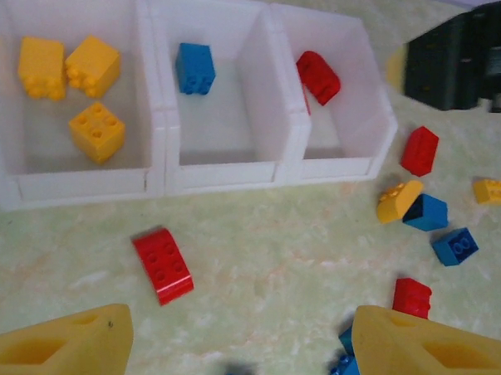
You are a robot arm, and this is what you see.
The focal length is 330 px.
Is the red lego at pixel (163, 265) lost if only the right half of the frame is kept? Format: JSON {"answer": "yes"}
To retreat from the red lego at pixel (163, 265), should a gripper at the image's centre head right or left in the picture? Format: JSON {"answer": "right"}
If the robot must leave behind whichever item appears nearer the bottom of the photo, which of the red lego at pixel (163, 265) or the blue lego at pixel (195, 67) does it take? Format: JSON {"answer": "the blue lego"}
